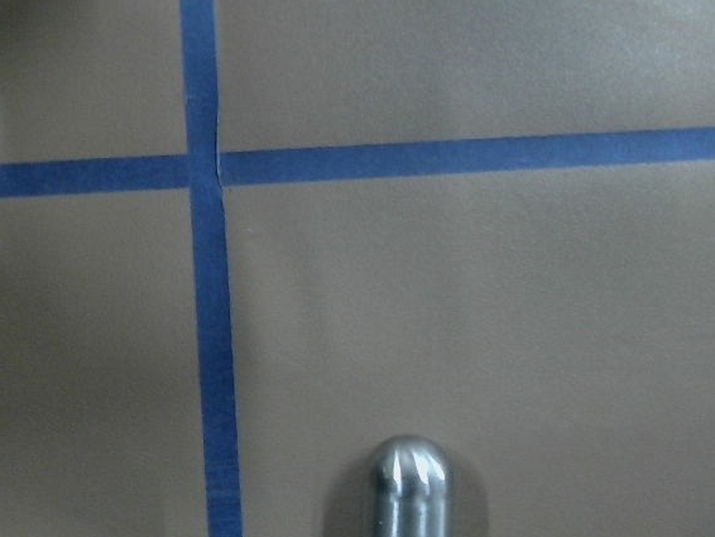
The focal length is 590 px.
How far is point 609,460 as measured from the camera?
166 mm

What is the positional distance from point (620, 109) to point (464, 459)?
11.0 centimetres

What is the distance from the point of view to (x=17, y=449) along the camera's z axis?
16.6 centimetres

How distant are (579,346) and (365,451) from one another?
68mm

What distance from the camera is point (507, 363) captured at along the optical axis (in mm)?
166

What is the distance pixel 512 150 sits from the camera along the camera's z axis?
0.548 ft

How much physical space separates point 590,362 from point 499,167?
0.061m

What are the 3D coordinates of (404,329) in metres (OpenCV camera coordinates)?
(0.013, 0.017, 0.166)

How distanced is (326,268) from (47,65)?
9.7 centimetres

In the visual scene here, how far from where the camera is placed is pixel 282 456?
6.53 inches

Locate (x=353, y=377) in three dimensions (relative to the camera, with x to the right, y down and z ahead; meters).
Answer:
(-0.001, 0.031, 0.166)

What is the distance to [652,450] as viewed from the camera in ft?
0.545

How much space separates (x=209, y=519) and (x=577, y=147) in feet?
0.488

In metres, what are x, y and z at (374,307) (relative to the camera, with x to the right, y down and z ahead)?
(0.005, 0.011, 0.166)

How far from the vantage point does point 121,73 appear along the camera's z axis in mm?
167

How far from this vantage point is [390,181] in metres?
0.167

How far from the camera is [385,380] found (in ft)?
0.545

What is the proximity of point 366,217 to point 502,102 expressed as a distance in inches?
1.99
